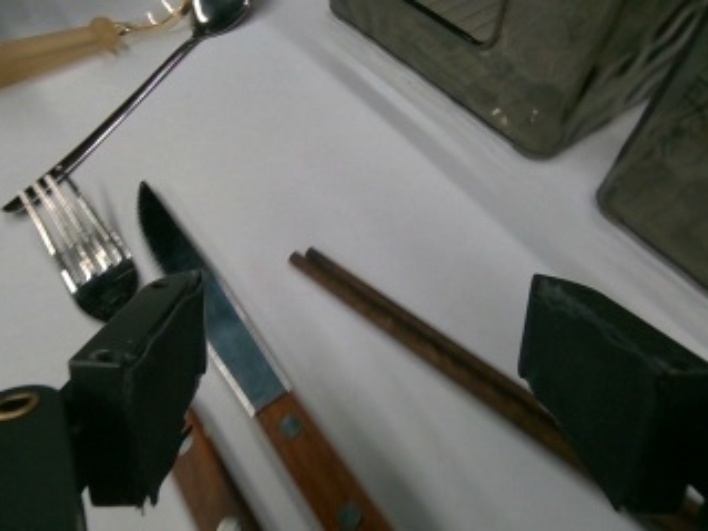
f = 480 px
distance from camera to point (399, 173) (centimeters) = 19
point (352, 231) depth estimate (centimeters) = 18
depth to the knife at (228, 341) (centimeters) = 15
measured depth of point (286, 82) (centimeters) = 22
